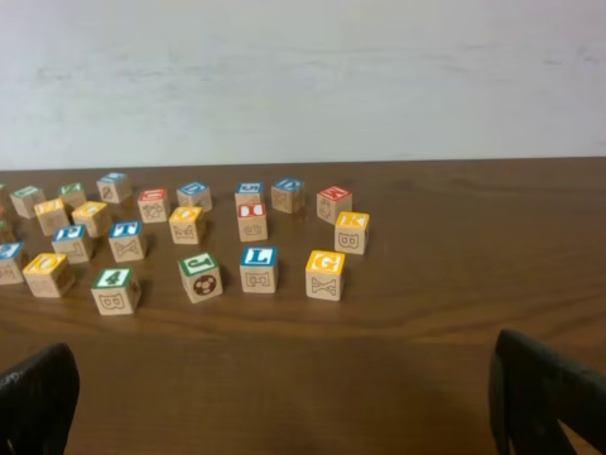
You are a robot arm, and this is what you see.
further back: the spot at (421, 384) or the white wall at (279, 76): the white wall at (279, 76)
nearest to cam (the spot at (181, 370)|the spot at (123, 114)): the spot at (181, 370)
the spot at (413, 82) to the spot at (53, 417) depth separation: 19 in
